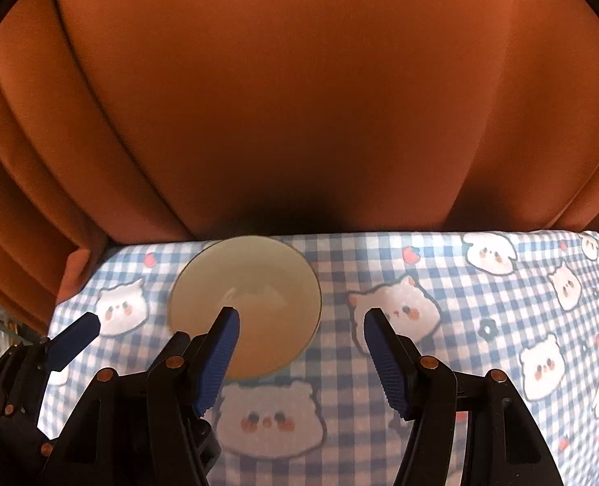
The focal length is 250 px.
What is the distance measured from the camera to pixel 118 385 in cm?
5.7

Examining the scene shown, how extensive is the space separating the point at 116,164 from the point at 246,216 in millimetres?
159

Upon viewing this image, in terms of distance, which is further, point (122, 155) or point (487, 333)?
point (487, 333)

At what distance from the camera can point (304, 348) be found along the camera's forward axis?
0.162m

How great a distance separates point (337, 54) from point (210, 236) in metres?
0.260

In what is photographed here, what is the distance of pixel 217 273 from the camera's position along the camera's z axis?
0.728 ft

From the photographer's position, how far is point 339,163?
0.225m

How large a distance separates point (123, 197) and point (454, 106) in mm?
342

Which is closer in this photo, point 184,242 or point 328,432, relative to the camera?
point 328,432

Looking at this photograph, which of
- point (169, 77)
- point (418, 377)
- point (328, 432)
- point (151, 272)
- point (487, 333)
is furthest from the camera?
point (151, 272)

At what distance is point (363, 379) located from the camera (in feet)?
0.669

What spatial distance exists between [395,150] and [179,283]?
22.9 centimetres

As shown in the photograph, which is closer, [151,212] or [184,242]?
[151,212]

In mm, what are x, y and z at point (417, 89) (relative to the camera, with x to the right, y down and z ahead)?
(93, -123, 157)

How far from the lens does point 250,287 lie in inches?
9.04

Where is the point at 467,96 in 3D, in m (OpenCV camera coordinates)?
(0.144, -0.128, 0.153)

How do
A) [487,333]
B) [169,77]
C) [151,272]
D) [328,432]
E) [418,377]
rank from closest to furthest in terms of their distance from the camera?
[418,377] < [169,77] < [328,432] < [487,333] < [151,272]

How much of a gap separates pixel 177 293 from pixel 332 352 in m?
0.152

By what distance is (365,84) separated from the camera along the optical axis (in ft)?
0.518

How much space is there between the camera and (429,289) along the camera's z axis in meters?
0.256

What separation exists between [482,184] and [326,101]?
8.33 inches

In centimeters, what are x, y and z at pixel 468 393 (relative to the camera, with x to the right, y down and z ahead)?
(5.4, 4.7, 5.5)

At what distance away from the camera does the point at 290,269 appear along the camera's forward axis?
0.695 feet
